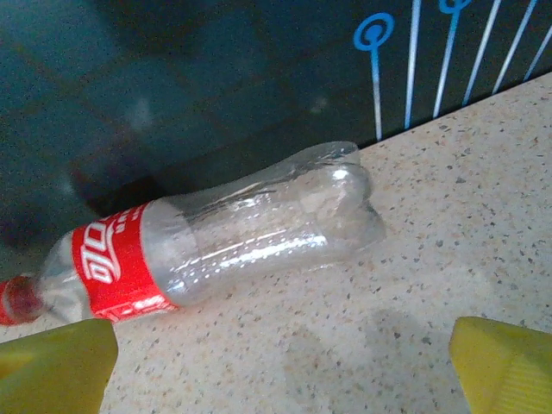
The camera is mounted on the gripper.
<question>In this gripper-camera shot, is the bottle seen at column 167, row 254 positioned more than 200 mm from the fingertips, measured point to point?</question>
<answer>No</answer>
<question>Horizontally speaking, would a leftward step take the gripper toward the red label seen at column 108, row 254?</question>
<answer>Yes</answer>
